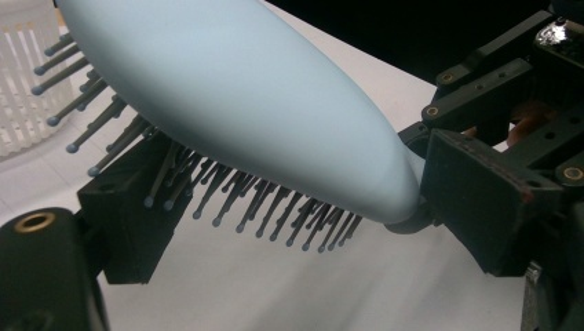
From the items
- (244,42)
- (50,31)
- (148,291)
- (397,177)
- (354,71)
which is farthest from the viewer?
(354,71)

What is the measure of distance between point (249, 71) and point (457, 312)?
8.21 inches

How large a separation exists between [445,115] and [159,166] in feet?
0.415

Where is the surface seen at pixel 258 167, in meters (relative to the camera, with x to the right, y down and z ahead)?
(-0.008, 0.000, 0.069)

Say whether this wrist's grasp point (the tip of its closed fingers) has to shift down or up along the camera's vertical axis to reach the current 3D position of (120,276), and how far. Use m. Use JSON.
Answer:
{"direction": "down", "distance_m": 0.032}

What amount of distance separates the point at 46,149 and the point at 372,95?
1.083 feet

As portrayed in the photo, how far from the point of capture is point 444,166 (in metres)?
0.084

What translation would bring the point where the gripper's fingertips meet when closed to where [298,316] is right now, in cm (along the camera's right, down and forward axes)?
(-0.1, 8.9, 5.8)

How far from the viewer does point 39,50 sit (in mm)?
177

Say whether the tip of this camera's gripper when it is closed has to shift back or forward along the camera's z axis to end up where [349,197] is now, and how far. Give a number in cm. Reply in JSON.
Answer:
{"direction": "back", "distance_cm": 2.8}

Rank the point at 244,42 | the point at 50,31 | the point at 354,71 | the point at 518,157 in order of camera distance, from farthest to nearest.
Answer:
the point at 354,71, the point at 50,31, the point at 518,157, the point at 244,42

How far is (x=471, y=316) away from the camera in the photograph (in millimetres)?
192

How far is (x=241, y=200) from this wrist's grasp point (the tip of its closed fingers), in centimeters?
11.9

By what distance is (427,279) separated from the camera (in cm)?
20.5

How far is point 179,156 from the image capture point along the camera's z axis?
0.304 ft

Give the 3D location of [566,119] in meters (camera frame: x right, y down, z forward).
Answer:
(0.105, -0.018, 0.114)

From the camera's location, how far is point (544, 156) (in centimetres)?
11.0

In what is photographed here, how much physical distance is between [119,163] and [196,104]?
1.43 inches

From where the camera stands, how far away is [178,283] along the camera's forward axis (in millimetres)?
164

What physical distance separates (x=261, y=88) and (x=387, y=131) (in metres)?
0.043

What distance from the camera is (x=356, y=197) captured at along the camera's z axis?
0.263 ft

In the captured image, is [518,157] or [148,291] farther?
[148,291]

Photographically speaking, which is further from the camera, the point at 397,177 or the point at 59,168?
the point at 59,168

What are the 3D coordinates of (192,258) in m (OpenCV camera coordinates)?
(-0.059, 0.055, 0.176)

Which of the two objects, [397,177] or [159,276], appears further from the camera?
[159,276]

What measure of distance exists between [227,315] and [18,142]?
174 mm

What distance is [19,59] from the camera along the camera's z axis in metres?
0.168
